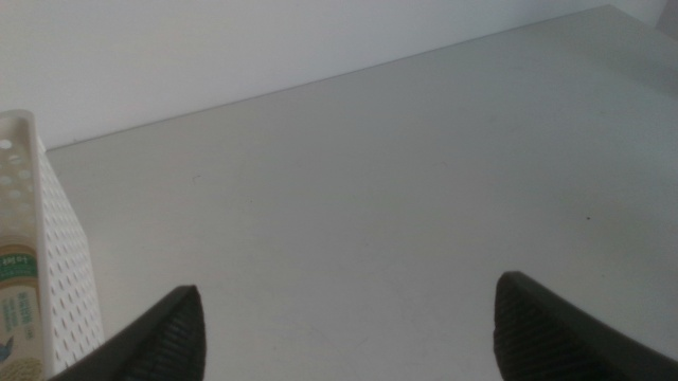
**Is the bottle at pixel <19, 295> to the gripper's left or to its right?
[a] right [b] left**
b

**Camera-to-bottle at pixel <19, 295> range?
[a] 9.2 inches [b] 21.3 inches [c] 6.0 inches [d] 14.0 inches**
d

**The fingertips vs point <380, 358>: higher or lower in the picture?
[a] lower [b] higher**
b

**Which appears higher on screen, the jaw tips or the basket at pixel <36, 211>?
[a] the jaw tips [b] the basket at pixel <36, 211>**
b

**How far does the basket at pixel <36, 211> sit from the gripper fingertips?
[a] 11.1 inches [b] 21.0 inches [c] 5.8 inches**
a

